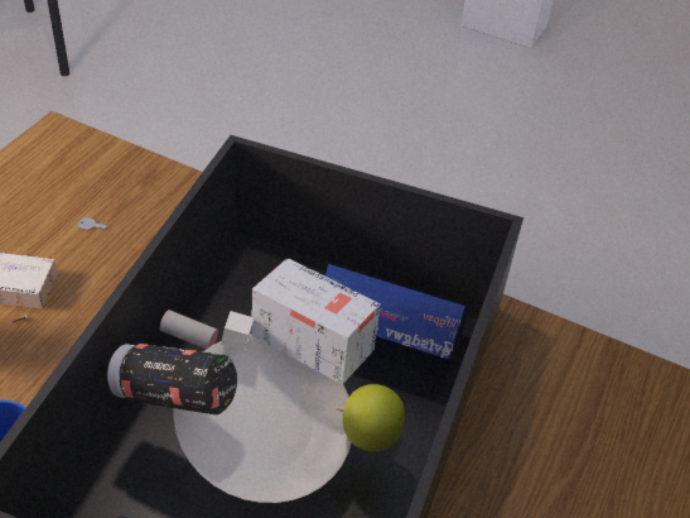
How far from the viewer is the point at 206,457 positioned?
102.1 cm

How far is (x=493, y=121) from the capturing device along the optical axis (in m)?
2.71

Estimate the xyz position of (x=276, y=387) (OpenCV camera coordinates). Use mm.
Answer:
(-80, 150, 1103)

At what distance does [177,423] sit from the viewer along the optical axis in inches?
40.32

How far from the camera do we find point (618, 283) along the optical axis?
89.96 inches

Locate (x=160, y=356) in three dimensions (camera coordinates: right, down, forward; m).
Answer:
(-0.196, 0.104, 0.999)

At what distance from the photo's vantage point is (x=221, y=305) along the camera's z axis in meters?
1.27

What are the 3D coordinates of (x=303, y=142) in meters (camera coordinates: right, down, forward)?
(-0.114, -0.320, 2.590)

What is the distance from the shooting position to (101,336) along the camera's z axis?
3.373 ft

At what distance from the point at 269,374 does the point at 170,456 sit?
5.87 inches

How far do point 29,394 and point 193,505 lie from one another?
261 millimetres

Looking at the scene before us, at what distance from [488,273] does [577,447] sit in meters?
0.25

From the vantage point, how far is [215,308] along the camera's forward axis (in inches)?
49.70

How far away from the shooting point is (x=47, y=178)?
1.43 meters

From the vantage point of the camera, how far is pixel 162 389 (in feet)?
3.23
